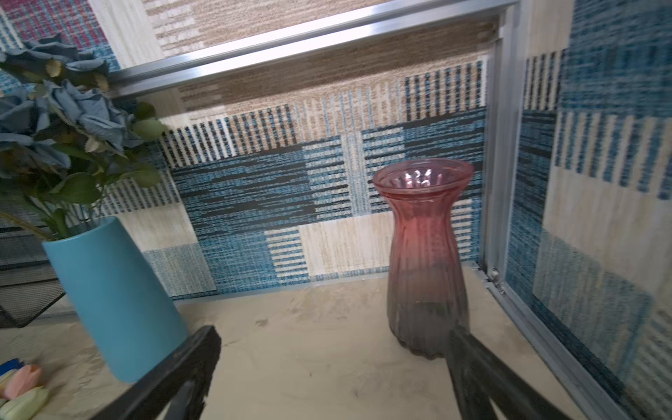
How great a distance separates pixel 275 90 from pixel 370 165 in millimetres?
194

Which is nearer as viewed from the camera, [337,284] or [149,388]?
[149,388]

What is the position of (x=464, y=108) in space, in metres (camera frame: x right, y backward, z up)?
(0.210, -0.374, 0.146)

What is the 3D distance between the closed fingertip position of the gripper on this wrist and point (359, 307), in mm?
320

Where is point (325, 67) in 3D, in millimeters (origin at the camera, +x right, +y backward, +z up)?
(-10, -362, 201)

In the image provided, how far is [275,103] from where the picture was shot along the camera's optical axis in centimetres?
38.6

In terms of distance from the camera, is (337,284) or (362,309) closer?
(362,309)

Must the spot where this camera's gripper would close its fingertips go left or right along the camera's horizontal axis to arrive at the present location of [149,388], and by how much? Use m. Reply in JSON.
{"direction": "left", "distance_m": 0.048}

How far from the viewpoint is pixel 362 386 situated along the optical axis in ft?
0.932

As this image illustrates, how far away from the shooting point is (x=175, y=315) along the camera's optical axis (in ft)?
1.226

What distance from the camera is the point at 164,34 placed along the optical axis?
34.8 cm

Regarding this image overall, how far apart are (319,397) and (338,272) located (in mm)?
231

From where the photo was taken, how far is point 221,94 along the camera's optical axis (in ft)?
1.256

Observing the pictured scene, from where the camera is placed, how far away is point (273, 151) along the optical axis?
416 mm

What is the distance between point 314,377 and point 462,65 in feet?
1.510

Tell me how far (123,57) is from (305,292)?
18.25 inches

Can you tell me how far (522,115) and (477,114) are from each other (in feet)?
0.188

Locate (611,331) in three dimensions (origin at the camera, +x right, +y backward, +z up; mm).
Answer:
(303, -255, -127)

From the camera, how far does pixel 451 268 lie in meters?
0.264

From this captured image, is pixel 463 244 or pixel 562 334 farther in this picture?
pixel 463 244

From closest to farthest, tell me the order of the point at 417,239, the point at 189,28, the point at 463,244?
the point at 417,239, the point at 189,28, the point at 463,244

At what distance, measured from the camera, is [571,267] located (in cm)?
29.3

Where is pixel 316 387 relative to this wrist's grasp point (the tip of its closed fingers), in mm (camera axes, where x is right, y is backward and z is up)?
(-18, -198, -159)

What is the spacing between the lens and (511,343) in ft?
0.971

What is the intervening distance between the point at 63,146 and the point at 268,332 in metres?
0.347

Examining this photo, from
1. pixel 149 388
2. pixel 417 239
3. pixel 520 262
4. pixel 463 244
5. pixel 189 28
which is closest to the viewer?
pixel 149 388

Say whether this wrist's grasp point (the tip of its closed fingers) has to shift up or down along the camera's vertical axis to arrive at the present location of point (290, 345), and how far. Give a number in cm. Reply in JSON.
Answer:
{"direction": "down", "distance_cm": 14.3}
